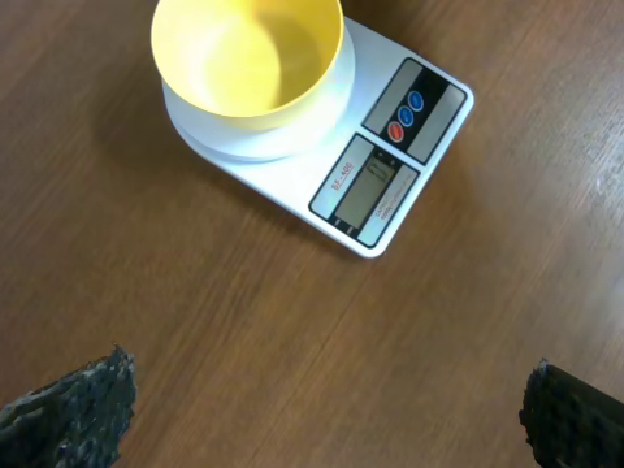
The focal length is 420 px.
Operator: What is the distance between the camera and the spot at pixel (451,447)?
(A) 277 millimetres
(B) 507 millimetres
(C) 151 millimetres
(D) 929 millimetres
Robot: A
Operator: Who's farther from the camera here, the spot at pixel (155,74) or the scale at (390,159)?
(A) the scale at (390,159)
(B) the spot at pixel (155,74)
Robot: B
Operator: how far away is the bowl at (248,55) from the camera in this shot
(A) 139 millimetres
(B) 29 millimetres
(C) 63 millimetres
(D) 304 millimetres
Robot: D
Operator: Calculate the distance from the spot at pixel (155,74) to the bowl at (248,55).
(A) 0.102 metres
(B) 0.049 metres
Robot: A
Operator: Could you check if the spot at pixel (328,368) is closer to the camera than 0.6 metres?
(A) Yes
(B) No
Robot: A
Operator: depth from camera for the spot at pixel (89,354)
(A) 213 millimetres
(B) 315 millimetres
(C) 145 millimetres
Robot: B
